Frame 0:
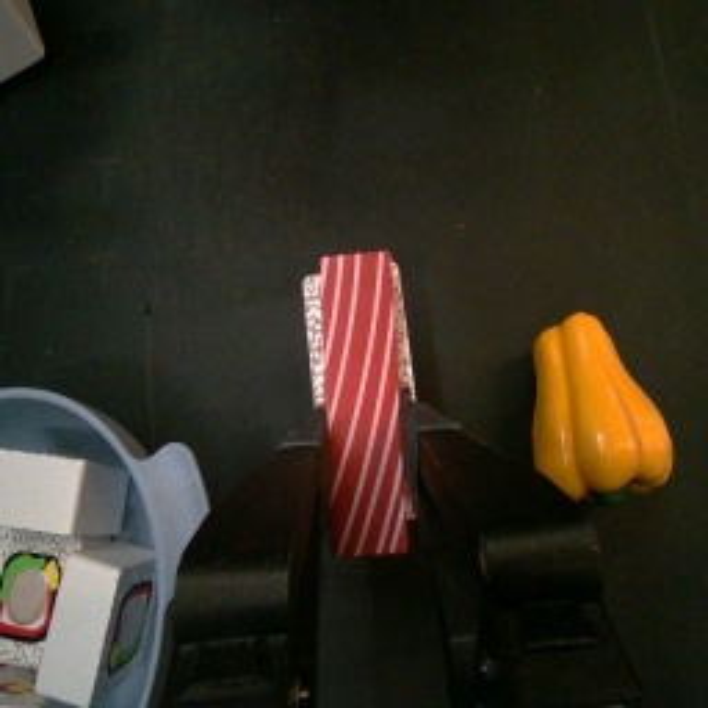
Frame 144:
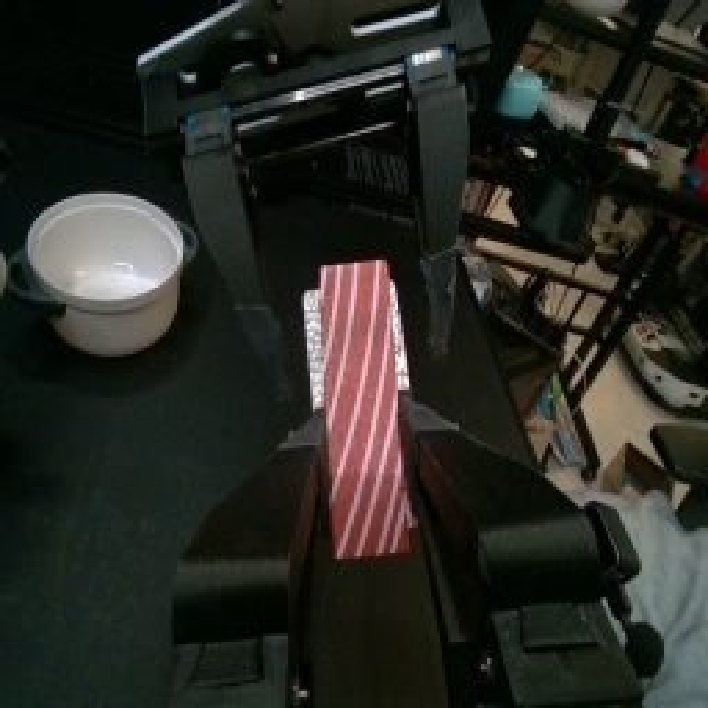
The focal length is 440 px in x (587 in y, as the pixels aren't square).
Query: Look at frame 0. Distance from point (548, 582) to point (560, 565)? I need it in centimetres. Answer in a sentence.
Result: They're about 0.3 cm apart.
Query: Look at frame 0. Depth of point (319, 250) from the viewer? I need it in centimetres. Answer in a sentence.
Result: The depth is 17.8 cm.
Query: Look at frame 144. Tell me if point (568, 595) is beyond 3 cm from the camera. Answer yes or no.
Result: Yes
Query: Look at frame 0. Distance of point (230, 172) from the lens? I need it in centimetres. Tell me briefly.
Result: Looks like 18.5 cm.
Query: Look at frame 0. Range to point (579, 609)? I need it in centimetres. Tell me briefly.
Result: 7.1 cm or so.
